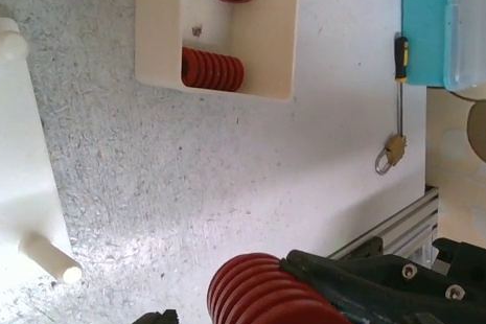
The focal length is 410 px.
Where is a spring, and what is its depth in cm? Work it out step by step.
Position in the image: (206, 70)
Edge pixels: (209, 88), (215, 53)
Apparent size = √((215 − 209)² + (88 − 53)²) = 36 px
Actual size ≈ 2.8 cm
Depth = focal length × actual size ÷ apparent size = 410 × 2.8 ÷ 36 = 31.9 cm
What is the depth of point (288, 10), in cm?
32.8
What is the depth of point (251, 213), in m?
0.419
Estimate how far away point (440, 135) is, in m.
0.738
